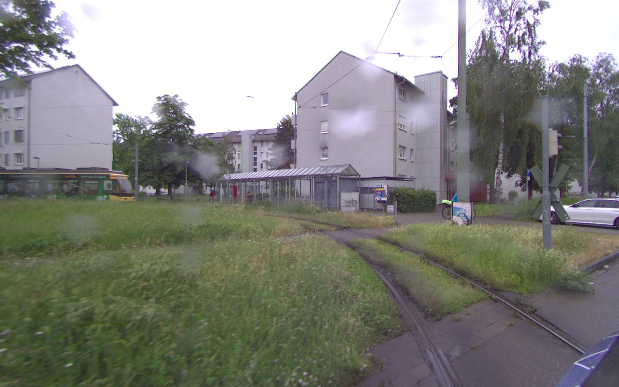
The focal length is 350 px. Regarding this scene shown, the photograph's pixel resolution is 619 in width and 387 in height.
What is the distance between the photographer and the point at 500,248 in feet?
23.9

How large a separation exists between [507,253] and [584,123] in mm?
31668

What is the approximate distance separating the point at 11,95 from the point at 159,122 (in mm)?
18791

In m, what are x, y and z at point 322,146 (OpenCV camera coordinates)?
(1.30, -4.56, 35.56)

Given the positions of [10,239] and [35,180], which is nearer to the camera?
[10,239]

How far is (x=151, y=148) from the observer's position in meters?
41.5

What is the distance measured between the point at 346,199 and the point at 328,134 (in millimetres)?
12626

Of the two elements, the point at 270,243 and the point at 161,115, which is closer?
the point at 270,243

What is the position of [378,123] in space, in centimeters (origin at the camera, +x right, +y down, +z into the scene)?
(631, -612, 3174)

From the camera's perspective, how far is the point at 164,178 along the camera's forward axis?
39.3 meters

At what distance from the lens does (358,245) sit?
30.9ft

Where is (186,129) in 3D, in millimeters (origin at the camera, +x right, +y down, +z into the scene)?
(-14844, -7501, 42045)

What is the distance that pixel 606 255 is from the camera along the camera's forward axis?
8426mm

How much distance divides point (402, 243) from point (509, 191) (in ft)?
236

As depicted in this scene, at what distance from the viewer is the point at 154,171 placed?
39887 millimetres

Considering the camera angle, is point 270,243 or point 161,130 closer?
point 270,243

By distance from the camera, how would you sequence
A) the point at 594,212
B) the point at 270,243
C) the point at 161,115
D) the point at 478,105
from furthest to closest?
the point at 161,115
the point at 478,105
the point at 594,212
the point at 270,243

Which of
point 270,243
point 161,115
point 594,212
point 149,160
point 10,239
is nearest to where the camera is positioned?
point 270,243

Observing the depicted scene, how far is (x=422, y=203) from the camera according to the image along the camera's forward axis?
82.0 feet

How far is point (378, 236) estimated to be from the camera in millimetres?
11828

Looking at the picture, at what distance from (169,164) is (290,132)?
33350 mm

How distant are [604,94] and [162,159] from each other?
44098 mm

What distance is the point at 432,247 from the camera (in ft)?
29.0
